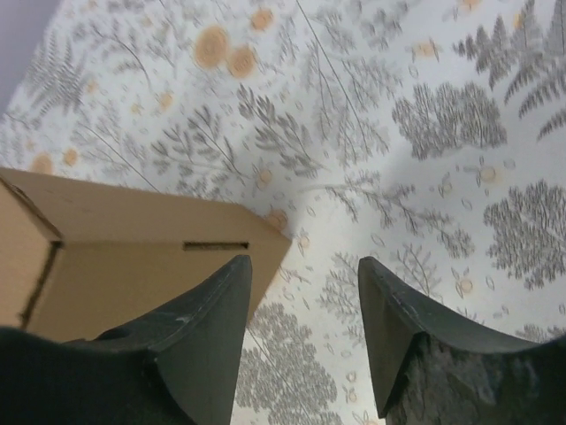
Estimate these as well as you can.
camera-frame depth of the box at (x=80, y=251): 139 mm
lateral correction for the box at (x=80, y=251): left 82 mm
